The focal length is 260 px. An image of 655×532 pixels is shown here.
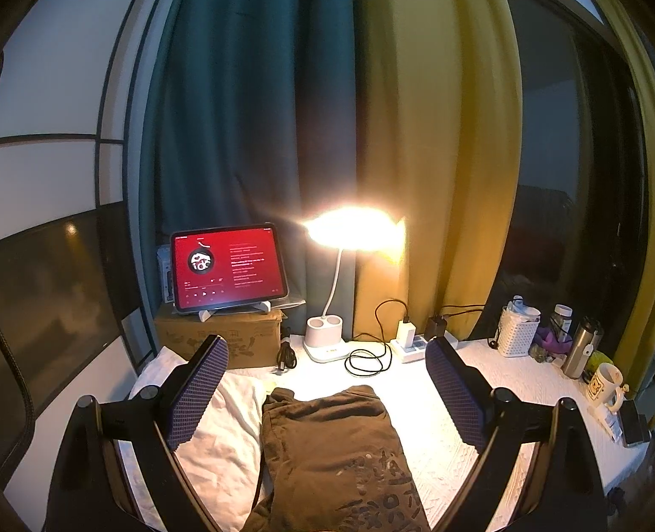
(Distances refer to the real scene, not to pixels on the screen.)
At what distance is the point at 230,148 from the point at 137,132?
0.222m

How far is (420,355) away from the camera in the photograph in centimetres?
60.3

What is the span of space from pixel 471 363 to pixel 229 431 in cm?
59.1

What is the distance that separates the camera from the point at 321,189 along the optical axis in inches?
20.14

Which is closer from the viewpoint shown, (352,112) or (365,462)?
(365,462)

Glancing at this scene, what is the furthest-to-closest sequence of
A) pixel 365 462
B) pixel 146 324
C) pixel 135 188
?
pixel 146 324, pixel 135 188, pixel 365 462

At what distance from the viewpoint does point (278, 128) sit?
0.459 meters

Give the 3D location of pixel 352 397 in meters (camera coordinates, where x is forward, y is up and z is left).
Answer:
(0.424, -0.237, -0.045)

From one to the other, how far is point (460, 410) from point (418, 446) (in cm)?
41.0

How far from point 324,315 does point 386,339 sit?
0.607ft

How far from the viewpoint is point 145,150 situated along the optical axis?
1.266ft

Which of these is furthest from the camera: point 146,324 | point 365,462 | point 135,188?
point 146,324

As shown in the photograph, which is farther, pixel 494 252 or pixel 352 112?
pixel 494 252

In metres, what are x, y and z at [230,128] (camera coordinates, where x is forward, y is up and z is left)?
(0.498, 0.309, 0.219)

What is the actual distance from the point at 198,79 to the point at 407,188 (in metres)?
0.525

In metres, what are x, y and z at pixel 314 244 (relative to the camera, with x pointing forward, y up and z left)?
(0.568, 0.046, 0.029)

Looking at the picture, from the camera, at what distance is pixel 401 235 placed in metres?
0.528

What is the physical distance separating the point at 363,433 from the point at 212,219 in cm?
56.1

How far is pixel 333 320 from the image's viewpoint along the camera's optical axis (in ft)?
2.152

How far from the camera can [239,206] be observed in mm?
579

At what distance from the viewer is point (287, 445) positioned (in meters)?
0.334

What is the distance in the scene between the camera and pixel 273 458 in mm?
307

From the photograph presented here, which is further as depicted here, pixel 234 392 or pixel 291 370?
pixel 291 370
